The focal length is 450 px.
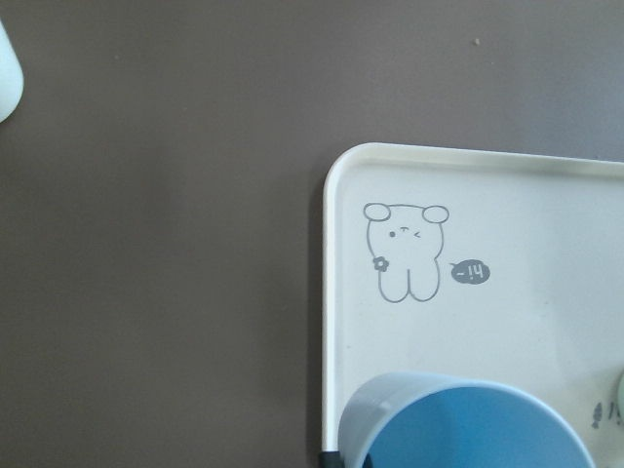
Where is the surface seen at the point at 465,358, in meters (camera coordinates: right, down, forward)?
(0.098, 0.078, 0.291)

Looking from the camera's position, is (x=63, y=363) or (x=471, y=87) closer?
(x=63, y=363)

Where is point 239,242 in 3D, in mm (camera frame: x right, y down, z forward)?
(-43, 3, 269)

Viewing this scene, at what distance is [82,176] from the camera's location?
0.254 m

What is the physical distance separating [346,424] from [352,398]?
0.041 m

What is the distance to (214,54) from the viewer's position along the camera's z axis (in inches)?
11.20

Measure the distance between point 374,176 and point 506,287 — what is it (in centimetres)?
11.7

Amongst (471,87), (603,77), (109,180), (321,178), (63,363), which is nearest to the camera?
(63,363)

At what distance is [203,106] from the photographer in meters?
0.278

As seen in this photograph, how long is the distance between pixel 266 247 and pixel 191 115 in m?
0.092

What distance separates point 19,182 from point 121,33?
10.6cm

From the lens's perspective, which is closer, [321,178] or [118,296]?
[118,296]

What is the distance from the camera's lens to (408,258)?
29.2cm

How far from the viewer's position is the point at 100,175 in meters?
0.257

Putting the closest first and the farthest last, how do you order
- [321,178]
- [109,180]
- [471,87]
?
[109,180], [321,178], [471,87]

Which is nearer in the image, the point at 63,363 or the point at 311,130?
the point at 63,363

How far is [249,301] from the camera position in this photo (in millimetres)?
265

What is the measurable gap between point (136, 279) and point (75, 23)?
0.156 m

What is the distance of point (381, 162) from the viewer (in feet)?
0.976

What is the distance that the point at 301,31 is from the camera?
0.302m

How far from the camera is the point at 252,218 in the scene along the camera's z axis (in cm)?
27.3

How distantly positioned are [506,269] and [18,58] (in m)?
0.328

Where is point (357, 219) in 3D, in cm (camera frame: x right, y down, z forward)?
(2.9, -1.1, 28.8)
